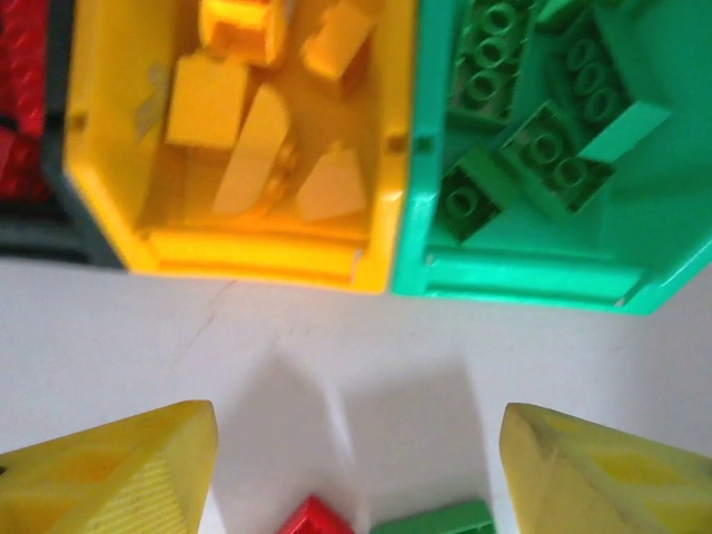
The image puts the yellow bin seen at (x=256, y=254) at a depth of 0.193 m.
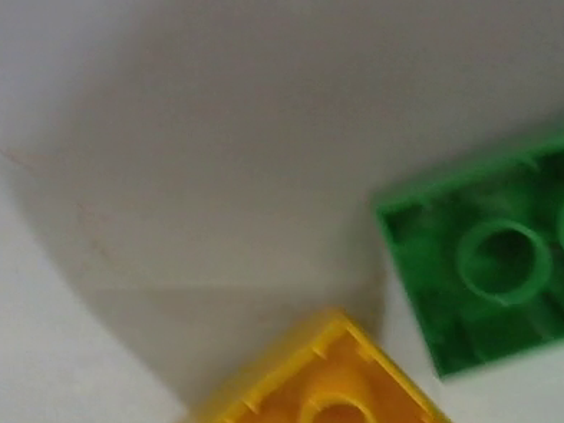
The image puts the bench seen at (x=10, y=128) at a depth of 0.117 m.
